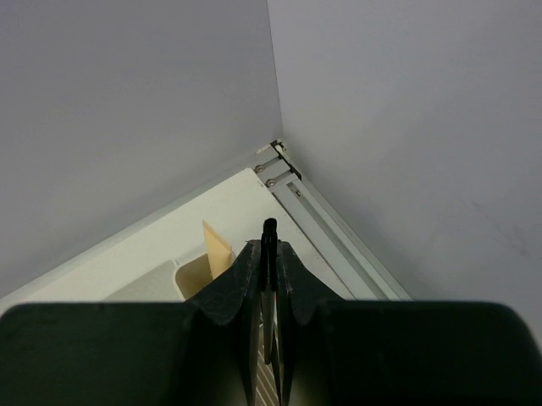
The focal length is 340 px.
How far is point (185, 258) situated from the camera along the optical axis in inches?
15.42

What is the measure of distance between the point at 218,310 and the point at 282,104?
38.8 cm

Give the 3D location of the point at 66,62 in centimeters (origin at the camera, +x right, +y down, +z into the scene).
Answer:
(-16.2, -11.2, 26.5)

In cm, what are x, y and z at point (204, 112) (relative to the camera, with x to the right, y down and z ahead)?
(-7.3, -10.2, 38.0)

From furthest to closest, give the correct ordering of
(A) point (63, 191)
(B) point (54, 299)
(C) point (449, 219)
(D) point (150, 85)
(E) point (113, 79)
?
(B) point (54, 299) → (A) point (63, 191) → (D) point (150, 85) → (E) point (113, 79) → (C) point (449, 219)

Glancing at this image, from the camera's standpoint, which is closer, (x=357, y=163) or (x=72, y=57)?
(x=72, y=57)

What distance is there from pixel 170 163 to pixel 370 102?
0.247 metres

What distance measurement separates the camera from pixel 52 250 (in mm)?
406

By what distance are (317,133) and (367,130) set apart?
3.76 inches

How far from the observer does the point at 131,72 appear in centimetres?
30.0

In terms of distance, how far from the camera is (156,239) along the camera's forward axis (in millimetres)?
410

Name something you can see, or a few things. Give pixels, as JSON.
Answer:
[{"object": "thin black stick", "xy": [269, 232]}]

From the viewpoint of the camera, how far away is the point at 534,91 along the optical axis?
0.162m

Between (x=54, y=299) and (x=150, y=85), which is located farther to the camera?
(x=54, y=299)

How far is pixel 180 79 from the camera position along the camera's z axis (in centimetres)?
33.4

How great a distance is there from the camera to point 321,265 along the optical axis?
369mm

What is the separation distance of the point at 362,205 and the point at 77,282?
0.345 m

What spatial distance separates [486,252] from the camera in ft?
0.796
